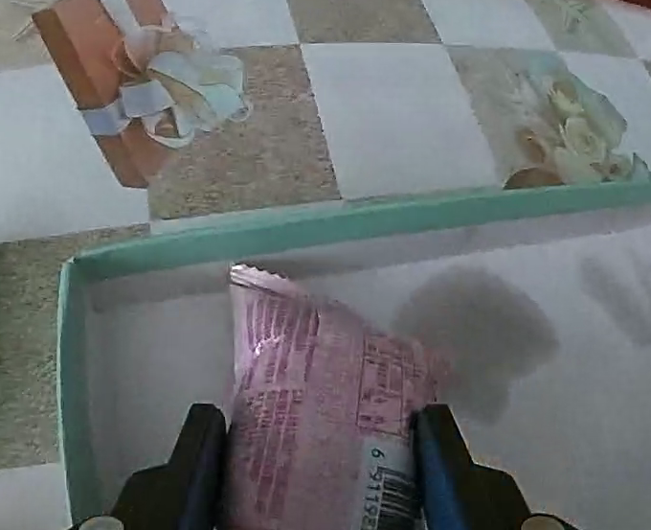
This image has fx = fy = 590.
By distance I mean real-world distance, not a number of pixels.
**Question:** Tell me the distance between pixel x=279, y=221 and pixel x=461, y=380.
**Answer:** 7.0 centimeters

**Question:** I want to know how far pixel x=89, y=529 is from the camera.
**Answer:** 7.6 centimeters

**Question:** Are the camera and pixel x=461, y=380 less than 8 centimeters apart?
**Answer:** no

